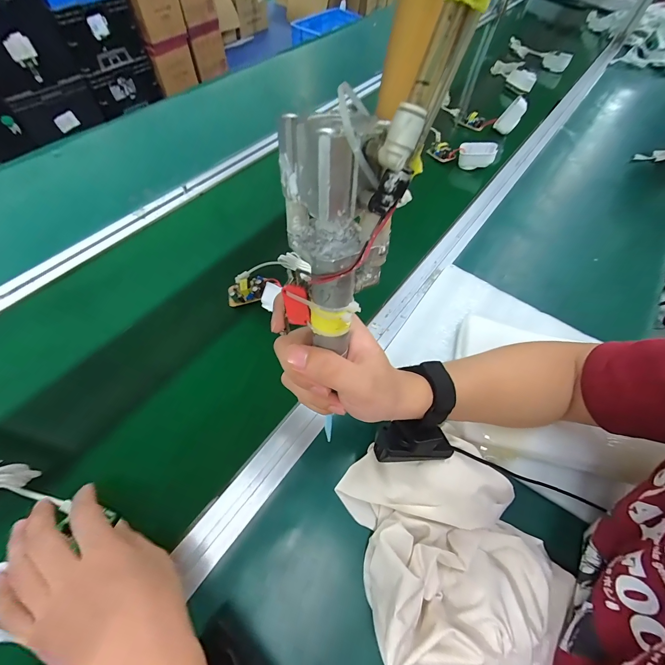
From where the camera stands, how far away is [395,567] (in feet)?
0.829

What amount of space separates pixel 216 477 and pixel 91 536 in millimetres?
133

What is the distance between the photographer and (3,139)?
1.737m

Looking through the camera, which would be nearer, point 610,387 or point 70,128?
point 610,387

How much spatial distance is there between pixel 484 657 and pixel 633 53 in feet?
5.650

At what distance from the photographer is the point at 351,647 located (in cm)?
27.9

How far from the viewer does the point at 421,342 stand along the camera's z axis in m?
0.431

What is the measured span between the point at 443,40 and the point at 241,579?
389 mm

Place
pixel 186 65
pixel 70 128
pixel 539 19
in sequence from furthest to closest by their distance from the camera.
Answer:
pixel 186 65 → pixel 70 128 → pixel 539 19

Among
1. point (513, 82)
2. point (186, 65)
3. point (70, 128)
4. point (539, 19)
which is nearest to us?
point (513, 82)

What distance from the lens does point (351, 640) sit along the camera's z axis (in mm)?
282

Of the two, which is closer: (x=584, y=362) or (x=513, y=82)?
(x=584, y=362)

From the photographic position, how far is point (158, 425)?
0.363m

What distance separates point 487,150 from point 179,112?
0.850 meters

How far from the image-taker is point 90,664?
8.00 inches

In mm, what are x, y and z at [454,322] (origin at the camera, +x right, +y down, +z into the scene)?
(176, -14, 452)

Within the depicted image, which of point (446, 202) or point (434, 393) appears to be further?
point (446, 202)

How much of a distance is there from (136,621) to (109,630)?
17 millimetres

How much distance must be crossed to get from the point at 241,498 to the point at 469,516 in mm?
226

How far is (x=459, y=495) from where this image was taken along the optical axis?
0.970ft

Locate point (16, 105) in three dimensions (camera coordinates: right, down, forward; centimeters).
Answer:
(-175.9, -126.2, 174.1)

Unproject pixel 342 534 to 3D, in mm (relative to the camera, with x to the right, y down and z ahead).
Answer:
(11, 208, 322)

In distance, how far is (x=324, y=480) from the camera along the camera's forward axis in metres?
0.341
